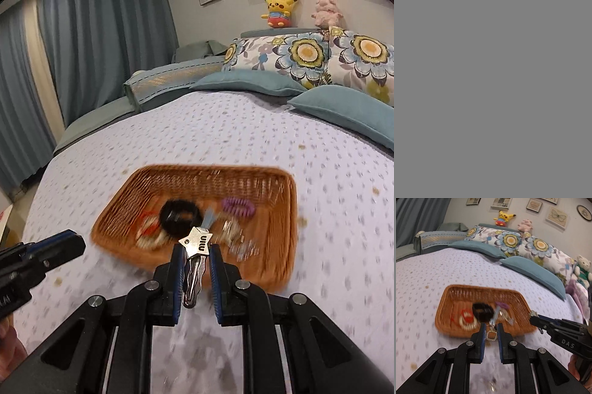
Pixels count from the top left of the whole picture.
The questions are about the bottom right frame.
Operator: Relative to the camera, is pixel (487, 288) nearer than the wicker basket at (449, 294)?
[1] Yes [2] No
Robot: [2]
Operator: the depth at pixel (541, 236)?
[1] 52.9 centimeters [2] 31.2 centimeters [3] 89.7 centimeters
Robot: [3]
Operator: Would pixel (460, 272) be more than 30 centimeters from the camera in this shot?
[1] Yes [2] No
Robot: [1]
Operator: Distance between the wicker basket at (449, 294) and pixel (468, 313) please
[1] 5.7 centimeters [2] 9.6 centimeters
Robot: [2]
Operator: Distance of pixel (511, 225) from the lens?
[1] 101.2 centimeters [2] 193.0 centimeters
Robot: [1]
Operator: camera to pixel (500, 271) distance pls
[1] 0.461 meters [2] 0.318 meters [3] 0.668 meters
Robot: [3]
